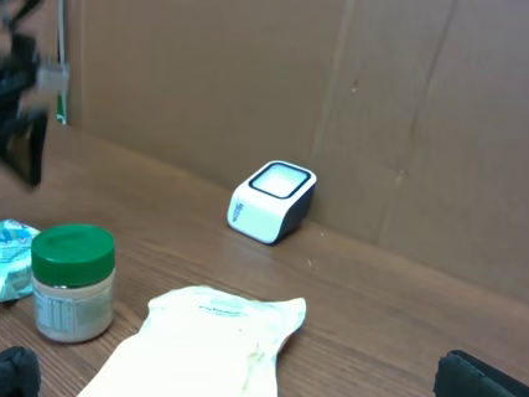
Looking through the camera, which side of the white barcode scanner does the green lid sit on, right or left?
Left.
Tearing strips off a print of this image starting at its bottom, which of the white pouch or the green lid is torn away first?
The white pouch.
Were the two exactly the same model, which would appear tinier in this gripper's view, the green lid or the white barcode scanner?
The white barcode scanner.
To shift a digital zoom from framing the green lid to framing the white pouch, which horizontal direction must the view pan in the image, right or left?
Right.
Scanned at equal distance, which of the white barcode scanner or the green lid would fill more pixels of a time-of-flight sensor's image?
The white barcode scanner.
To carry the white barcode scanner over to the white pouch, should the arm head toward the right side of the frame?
No.
